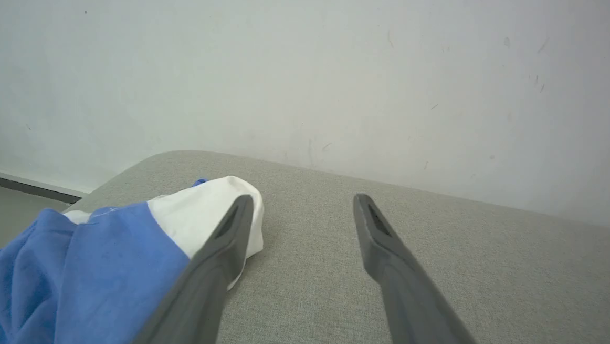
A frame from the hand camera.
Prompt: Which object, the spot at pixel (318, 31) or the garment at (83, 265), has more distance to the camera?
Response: the spot at pixel (318, 31)

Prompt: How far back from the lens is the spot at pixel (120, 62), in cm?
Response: 59.3 cm

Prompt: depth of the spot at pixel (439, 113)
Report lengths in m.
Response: 0.516 m

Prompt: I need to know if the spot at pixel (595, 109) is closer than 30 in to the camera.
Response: yes

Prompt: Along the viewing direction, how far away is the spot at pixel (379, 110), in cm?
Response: 53.7 cm

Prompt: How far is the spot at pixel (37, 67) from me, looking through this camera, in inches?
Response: 25.2 in

